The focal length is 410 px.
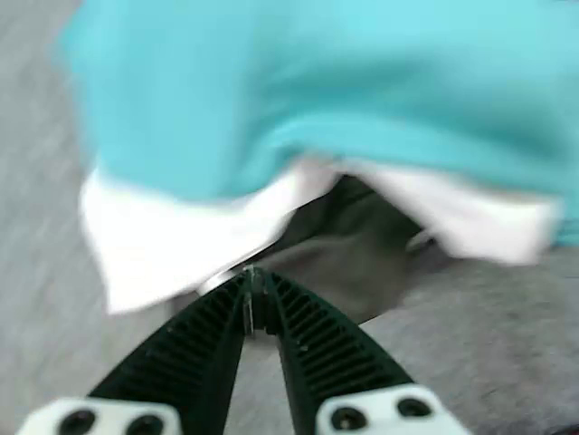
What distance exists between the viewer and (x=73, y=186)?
219 mm

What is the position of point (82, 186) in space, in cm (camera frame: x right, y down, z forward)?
(-10.6, -1.5, 22.3)

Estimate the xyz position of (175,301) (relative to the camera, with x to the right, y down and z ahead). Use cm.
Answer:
(-6.0, 5.1, 23.9)

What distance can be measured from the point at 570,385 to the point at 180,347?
0.26 metres

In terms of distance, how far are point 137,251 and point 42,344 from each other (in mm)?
92

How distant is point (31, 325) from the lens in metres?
0.24

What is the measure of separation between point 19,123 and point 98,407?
190 mm

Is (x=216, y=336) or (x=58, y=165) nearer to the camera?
(x=216, y=336)

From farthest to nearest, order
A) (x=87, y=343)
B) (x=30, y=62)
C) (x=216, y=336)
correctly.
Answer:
(x=87, y=343), (x=30, y=62), (x=216, y=336)

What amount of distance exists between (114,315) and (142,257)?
4.8 cm

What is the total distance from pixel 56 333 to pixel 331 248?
17.0cm

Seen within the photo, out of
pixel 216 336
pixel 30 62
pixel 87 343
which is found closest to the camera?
pixel 216 336

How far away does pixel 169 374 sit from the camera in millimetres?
87

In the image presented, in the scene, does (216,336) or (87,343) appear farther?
(87,343)

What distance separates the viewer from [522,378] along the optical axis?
247mm

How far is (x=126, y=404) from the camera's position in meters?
0.07

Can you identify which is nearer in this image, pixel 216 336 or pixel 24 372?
pixel 216 336

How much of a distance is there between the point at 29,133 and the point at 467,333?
0.26 meters

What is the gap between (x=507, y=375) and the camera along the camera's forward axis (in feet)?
0.81

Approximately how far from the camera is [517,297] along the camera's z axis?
0.23 metres

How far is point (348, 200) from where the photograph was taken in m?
0.22

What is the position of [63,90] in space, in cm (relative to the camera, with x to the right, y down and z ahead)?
(-11.1, -6.3, 21.2)

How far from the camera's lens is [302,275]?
0.733 ft
